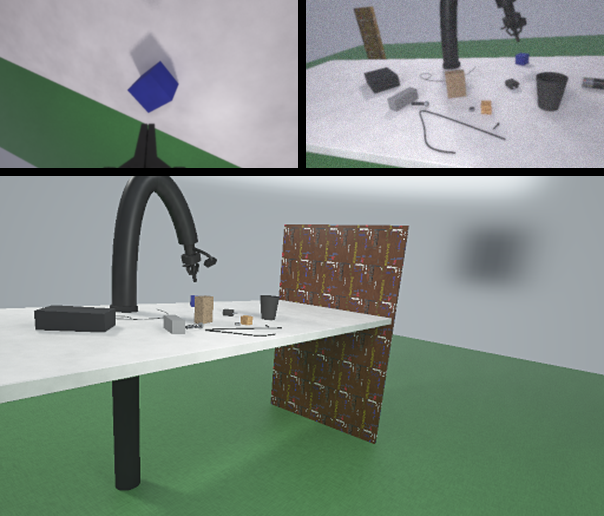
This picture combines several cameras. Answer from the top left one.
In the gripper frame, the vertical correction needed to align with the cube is 1 mm up.
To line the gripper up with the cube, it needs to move 4 mm right.
